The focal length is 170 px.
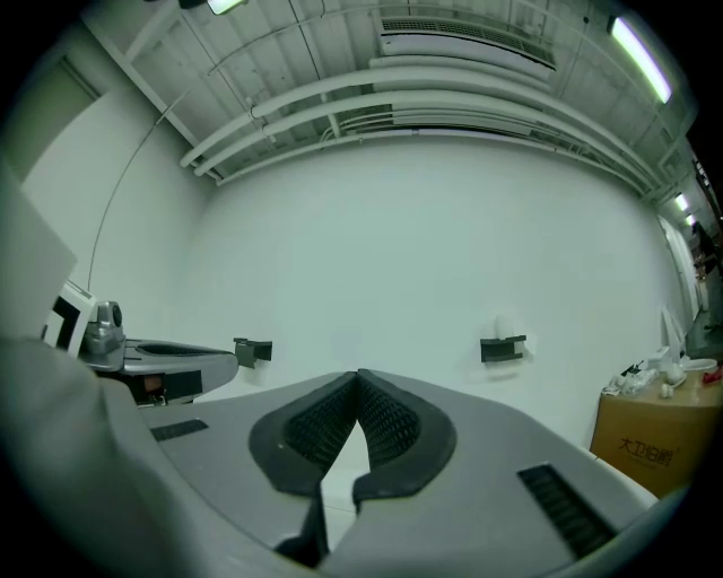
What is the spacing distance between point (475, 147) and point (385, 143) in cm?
69.6

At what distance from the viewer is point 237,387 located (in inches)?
29.87

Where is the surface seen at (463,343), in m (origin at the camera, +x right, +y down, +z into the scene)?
(0.442, 0.246, 0.642)

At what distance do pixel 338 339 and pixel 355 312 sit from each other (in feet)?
0.477

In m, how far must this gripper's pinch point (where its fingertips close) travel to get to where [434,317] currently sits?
0.683

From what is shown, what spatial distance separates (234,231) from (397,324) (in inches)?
53.00

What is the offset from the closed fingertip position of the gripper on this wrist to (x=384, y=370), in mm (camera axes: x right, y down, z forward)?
(112, 306, 569)

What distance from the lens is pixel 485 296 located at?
67.4 centimetres

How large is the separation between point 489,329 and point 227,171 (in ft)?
9.197

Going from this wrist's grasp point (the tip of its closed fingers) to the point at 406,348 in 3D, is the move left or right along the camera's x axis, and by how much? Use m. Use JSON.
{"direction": "right", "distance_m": 0.203}

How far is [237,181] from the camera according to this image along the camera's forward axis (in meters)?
1.396

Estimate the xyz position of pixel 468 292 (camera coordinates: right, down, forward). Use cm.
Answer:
(48.9, 3.1, 69.6)

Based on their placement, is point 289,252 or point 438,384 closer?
point 438,384

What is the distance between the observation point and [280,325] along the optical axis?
0.824m

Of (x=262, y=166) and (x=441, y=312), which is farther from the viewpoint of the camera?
(x=262, y=166)

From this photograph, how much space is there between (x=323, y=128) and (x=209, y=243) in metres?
1.483

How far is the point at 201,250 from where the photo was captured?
1.185 metres

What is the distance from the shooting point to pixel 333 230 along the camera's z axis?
0.927m

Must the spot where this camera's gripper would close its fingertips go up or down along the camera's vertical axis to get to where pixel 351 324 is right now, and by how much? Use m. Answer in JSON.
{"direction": "down", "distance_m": 0.121}

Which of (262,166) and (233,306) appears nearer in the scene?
(233,306)

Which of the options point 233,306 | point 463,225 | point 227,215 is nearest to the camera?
point 463,225

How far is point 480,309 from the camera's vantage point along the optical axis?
0.664 meters

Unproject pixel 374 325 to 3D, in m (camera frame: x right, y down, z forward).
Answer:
(0.065, 0.175, 0.740)

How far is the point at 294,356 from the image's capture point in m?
0.764

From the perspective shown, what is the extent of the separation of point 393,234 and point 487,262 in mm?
489

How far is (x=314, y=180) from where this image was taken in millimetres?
1100

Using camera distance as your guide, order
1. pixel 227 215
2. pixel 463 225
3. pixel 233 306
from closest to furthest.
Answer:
pixel 463 225
pixel 233 306
pixel 227 215
